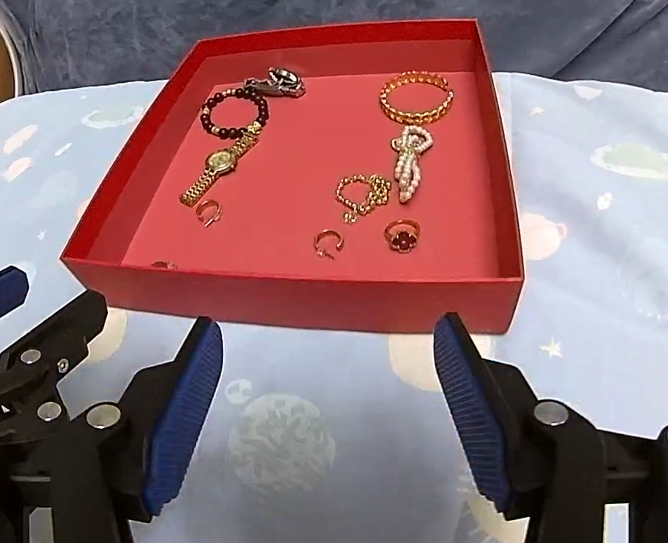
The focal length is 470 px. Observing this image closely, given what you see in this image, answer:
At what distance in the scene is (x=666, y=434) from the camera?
69 mm

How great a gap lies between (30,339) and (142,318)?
0.135 metres

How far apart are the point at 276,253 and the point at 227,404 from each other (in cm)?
9.5

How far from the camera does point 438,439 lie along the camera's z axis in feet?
0.664

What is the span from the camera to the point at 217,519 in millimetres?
193

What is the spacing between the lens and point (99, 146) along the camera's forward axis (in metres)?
0.374

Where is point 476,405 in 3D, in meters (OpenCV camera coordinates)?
(0.029, 0.028, 0.091)

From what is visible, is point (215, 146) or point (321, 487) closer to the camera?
point (321, 487)

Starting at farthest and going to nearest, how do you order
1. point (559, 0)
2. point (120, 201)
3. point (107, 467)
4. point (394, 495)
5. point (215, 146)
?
point (559, 0) > point (215, 146) > point (120, 201) > point (394, 495) > point (107, 467)

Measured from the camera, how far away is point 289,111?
0.356 meters

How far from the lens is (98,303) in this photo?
0.160 meters

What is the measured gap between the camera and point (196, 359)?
0.322 ft

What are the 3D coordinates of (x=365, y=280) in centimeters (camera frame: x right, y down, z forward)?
(1.3, 0.4, 19.8)

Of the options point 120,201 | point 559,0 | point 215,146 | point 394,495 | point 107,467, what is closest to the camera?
point 107,467

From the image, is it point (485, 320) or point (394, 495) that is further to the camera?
point (485, 320)

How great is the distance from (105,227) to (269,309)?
0.125m

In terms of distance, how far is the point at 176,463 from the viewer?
8.0 centimetres

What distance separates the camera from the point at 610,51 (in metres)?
0.629

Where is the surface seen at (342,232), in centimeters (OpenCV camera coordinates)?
(0.5, -2.3, 27.8)

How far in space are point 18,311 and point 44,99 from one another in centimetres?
32.3

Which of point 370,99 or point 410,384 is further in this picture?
point 370,99

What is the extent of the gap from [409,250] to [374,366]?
2.78 inches

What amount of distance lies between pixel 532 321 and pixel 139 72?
0.993 m
